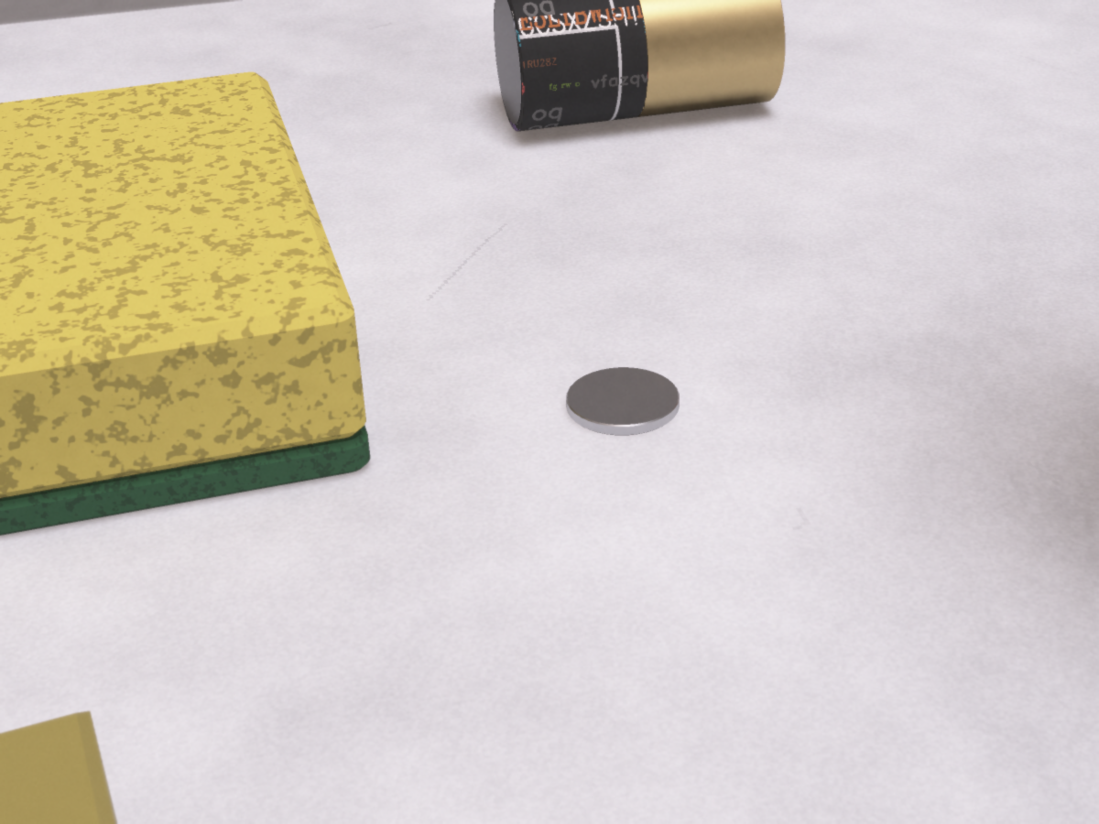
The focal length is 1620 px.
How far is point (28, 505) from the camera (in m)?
0.242
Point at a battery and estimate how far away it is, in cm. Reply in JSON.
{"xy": [634, 58], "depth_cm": 35.8}
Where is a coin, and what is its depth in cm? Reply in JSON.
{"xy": [623, 401], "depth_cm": 26.8}
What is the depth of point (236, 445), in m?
0.247
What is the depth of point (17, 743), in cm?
17.3
